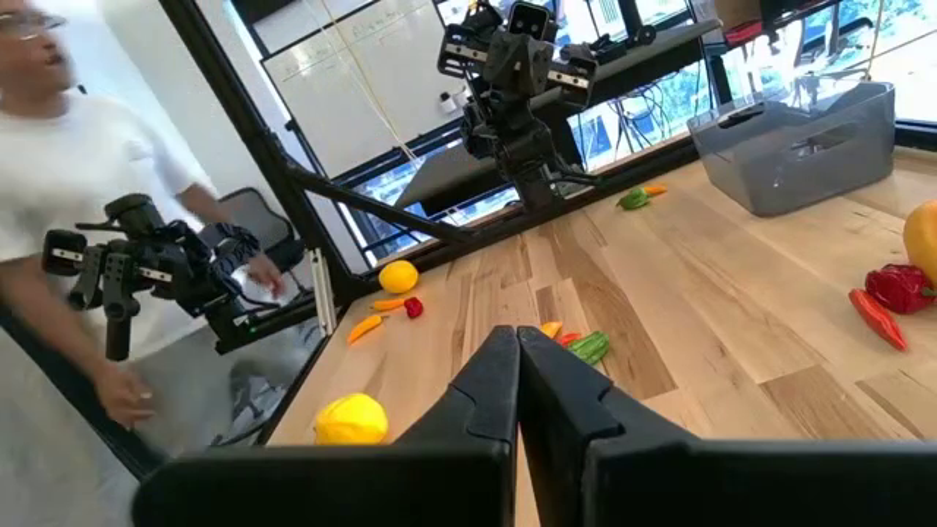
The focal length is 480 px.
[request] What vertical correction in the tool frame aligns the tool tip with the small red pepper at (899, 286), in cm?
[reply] Down: 6.2 cm.
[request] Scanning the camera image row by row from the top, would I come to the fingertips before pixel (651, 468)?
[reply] Yes.
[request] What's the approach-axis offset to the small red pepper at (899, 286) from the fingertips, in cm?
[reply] Roughly 18.0 cm.
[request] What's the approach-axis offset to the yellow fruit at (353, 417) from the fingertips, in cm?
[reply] Roughly 22.9 cm.
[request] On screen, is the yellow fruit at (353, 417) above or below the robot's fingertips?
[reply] Below.
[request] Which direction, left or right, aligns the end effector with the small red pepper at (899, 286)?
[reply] Right.
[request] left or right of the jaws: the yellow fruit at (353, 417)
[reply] Left.
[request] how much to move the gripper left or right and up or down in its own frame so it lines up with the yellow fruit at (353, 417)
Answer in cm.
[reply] Left: 11.4 cm, down: 20.1 cm.
